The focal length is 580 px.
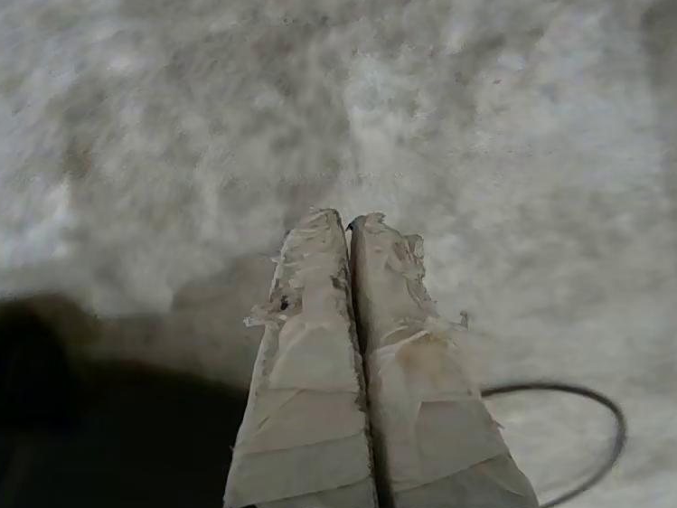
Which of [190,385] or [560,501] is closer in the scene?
[190,385]

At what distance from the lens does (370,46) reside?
0.399m

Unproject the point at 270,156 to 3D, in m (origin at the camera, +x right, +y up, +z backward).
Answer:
(-0.053, 0.074, -0.442)

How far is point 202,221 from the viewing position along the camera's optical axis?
474 mm

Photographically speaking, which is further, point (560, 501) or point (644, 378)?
point (560, 501)

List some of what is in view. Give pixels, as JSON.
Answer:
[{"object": "thin cable", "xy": [622, 431]}]

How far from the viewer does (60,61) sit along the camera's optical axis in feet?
1.303

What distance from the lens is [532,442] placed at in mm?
636

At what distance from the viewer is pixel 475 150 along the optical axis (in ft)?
1.456

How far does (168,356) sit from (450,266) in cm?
28.3

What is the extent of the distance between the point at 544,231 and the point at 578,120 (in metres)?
0.095

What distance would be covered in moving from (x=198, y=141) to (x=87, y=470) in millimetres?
246

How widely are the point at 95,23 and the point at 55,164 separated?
4.61 inches

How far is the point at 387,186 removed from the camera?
45.9cm

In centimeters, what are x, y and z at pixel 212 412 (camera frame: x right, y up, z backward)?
(-12.3, -15.3, -55.1)

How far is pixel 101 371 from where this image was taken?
571mm

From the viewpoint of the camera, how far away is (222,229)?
478 mm
